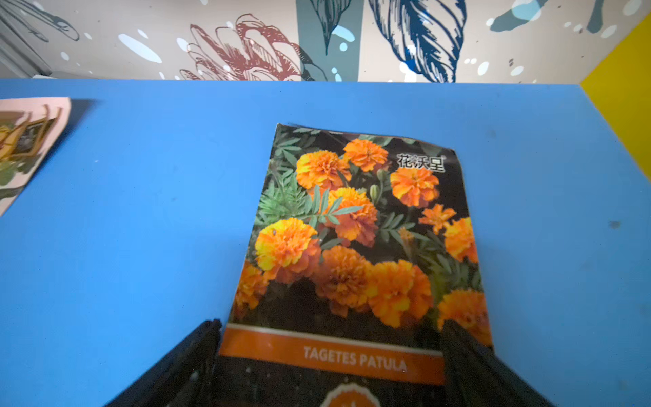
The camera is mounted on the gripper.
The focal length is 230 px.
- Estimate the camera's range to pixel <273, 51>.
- Around 33.2 centimeters.
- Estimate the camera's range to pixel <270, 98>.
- Around 16.7 centimeters.
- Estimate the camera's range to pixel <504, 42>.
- Around 26.3 centimeters.
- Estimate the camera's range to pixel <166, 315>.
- Around 10.3 centimeters.
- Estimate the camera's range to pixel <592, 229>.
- Around 11.8 centimeters.
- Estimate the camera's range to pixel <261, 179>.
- Around 13.6 centimeters.
